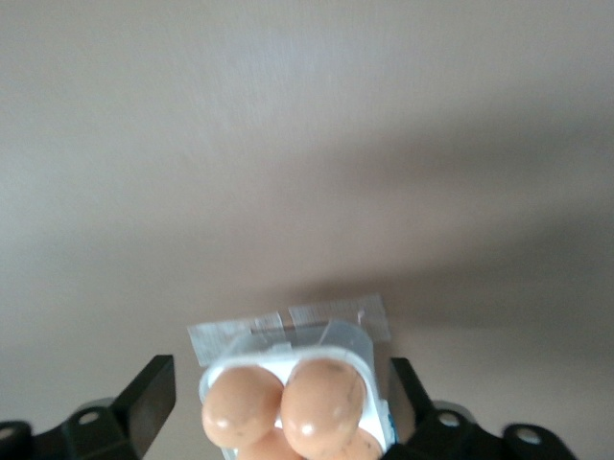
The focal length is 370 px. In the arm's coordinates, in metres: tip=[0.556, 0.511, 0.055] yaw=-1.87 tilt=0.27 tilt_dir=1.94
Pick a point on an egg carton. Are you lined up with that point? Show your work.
Egg carton: pixel (273, 350)
Spot straight below the gripper: (312, 302)
Offset right in the picture ~ -0.017 m
Offset up in the picture ~ -0.018 m
Picture right, in the arm's axes = (cos(yaw), sin(yaw)) = (cos(-1.87), sin(-1.87)) = (-0.295, -0.956)
Picture up, in the arm's axes = (-sin(yaw), cos(yaw)) = (0.956, -0.295)
Move = offset right * picture right + offset up * picture up = -0.017 * (-0.295, -0.956) + (-0.018) * (0.956, -0.295) = (-0.012, 0.022) m
Goal = tip + move = (0.556, 0.511) + (-0.012, 0.022) = (0.544, 0.533) m
Distance to move = sqrt((-0.012)**2 + 0.022**2) = 0.025 m
Lined up (within 0.02 m)? 0.025 >= 0.02, so no
